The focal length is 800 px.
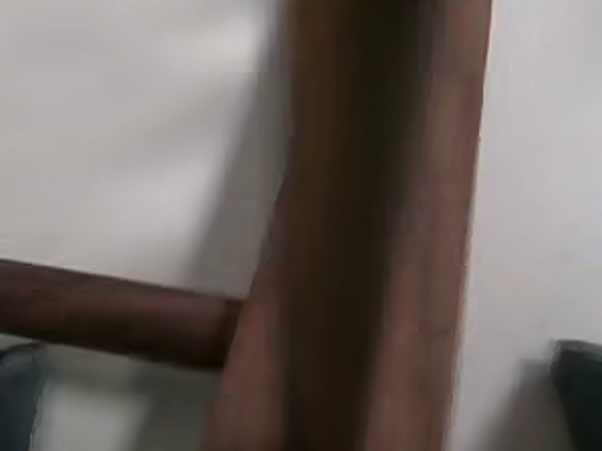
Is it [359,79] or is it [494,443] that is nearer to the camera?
[359,79]

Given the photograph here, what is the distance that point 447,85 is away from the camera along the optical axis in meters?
0.116

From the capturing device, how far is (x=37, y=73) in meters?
0.150

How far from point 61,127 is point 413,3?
10.3 cm

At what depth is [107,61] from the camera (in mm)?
151

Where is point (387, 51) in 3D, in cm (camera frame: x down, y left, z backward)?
(-1.0, -0.5, -4.9)

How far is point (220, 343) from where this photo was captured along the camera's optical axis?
96mm

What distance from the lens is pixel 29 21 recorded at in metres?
0.161

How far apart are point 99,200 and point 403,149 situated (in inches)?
3.31

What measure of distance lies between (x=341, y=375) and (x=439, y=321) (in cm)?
3.4

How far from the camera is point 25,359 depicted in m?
0.092

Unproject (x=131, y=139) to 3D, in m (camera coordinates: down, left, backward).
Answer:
(-0.015, 0.029, -0.136)

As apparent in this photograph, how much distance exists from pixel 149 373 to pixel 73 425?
12 mm

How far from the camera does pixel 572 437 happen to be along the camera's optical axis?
0.332ft

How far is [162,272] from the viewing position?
0.118 m

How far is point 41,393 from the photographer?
0.330 feet

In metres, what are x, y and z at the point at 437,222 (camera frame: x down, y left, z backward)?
(0.000, -0.017, -0.103)

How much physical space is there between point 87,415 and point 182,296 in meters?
0.021

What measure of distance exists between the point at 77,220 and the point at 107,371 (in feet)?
0.098
